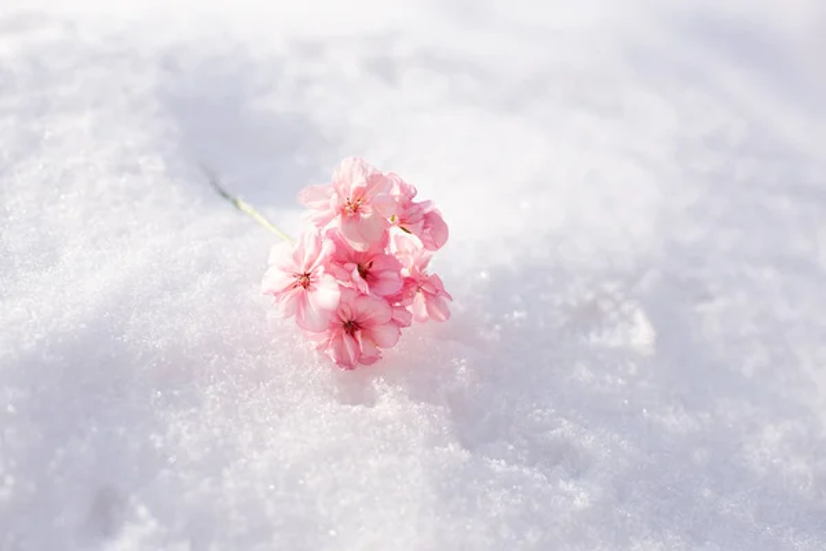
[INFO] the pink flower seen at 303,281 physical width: 1.3 inches.
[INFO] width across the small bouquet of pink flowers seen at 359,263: 2.7 inches.
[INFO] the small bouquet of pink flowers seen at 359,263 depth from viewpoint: 21.2 inches.
